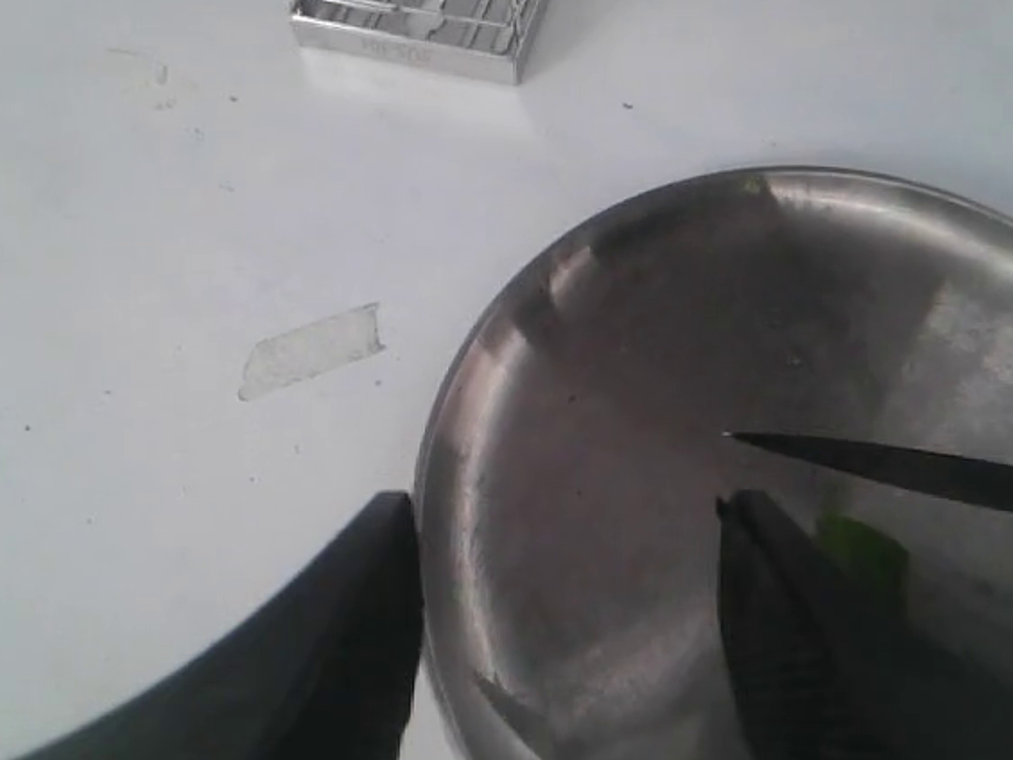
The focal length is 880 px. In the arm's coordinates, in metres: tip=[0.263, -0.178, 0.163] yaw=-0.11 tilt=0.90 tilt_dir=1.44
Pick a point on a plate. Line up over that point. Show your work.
Plate: pixel (615, 380)
Where the gripper would land: (552, 707)
Gap right in the image ≈ 0.021 m
Gap up in the image ≈ 0.100 m
Image right, in the arm's axes = (cos(yaw), sin(yaw)) = (cos(-0.11), sin(-0.11)) = (0.994, -0.110)
Image up, in the arm's axes = (-sin(yaw), cos(yaw)) = (0.110, 0.994)
Move = gap right × image right + gap up × image up = 0.021 × (0.994, -0.110) + 0.100 × (0.110, 0.994) = (0.032, 0.097) m
New position = tip + move = (0.263, -0.178) + (0.032, 0.097) = (0.295, -0.081) m
Distance to move = √(0.032² + 0.097²) = 0.102 m
Lined up before the move (within 0.02 m)? 0.102 ≥ 0.02, so no
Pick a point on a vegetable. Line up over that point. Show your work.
Vegetable: pixel (865, 551)
Where the gripper would land: (552, 707)
Gap right in the image ≈ 0.091 m
Gap up in the image ≈ 0.041 m
Image right, in the arm's axes = (cos(yaw), sin(yaw)) = (cos(-0.11), sin(-0.11)) = (0.994, -0.110)
Image up, in the arm's axes = (-sin(yaw), cos(yaw)) = (0.110, 0.994)
Move = gap right × image right + gap up × image up = 0.091 × (0.994, -0.110) + 0.041 × (0.110, 0.994) = (0.095, 0.031) m
New position = tip + move = (0.263, -0.178) + (0.095, 0.031) = (0.358, -0.147) m
Distance to move = √(0.095² + 0.031²) = 0.100 m
Lined up before the move (within 0.02 m)? 0.100 ≥ 0.02, so no
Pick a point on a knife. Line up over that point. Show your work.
Knife: pixel (938, 474)
Where the gripper would land: (552, 707)
Gap right in the image ≈ 0.122 m
Gap up in the image ≈ 0.069 m
Image right, in the arm's axes = (cos(yaw), sin(yaw)) = (cos(-0.11), sin(-0.11)) = (0.994, -0.110)
Image up, in the arm's axes = (-sin(yaw), cos(yaw)) = (0.110, 0.994)
Move = gap right × image right + gap up × image up = 0.122 × (0.994, -0.110) + 0.069 × (0.110, 0.994) = (0.129, 0.055) m
New position = tip + move = (0.263, -0.178) + (0.129, 0.055) = (0.392, -0.123) m
Distance to move = √(0.129² + 0.055²) = 0.140 m
Lined up before the move (within 0.02 m)? 0.140 ≥ 0.02, so no
